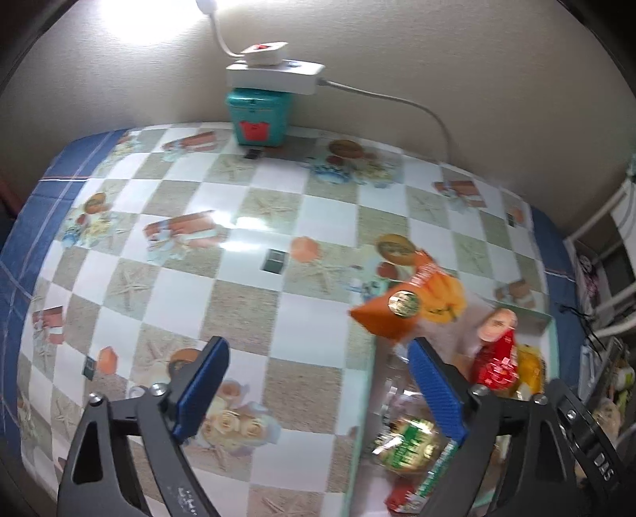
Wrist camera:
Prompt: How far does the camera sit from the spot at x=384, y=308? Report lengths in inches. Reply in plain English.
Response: The spot at x=384, y=308 lies at roughly 6.7 in from the camera.

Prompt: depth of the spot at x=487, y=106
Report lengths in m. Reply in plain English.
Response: Along the camera's viewing axis, the spot at x=487, y=106 is 0.240 m out.

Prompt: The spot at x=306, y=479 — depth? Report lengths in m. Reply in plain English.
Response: From where the picture was taken, the spot at x=306, y=479 is about 0.158 m away.

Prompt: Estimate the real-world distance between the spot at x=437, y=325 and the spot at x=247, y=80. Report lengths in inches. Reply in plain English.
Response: From the spot at x=437, y=325 to the spot at x=247, y=80 it is 13.1 in.

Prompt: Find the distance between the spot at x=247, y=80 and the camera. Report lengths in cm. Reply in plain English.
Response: Relative to the camera, the spot at x=247, y=80 sits at a depth of 22.7 cm.

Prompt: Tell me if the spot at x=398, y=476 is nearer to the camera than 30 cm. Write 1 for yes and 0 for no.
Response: 1

